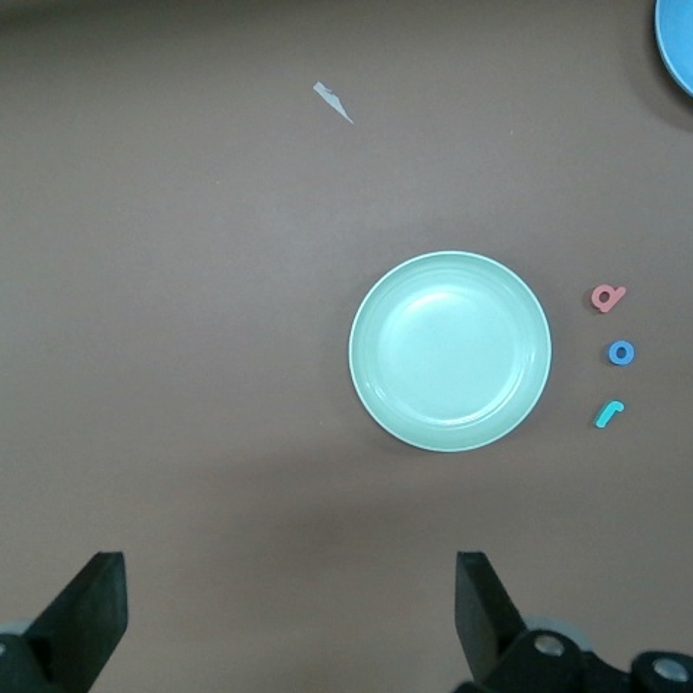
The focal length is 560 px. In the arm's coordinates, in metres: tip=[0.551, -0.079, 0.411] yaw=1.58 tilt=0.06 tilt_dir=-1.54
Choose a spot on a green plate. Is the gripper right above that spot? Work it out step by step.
Green plate: pixel (449, 340)
Going straight down, the gripper lands at: (341, 376)
Offset right in the image ≈ 0.111 m
Offset up in the image ≈ 0.036 m
Image right, in the arm's axes = (cos(yaw), sin(yaw)) = (cos(1.58), sin(1.58)) = (-0.009, 1.000)
Image up, in the arm's axes = (-sin(yaw), cos(yaw)) = (-1.000, -0.009)
Move = offset right × image right + offset up × image up = 0.111 × (-0.009, 1.000) + 0.036 × (-1.000, -0.009) = (-0.037, 0.111) m
Goal = tip + move = (0.551, -0.079) + (-0.037, 0.111) = (0.514, 0.032) m
Distance to move = √((-0.037)² + 0.111²) = 0.117 m
Lined up (within 0.02 m)? 0.117 ≥ 0.02, so no
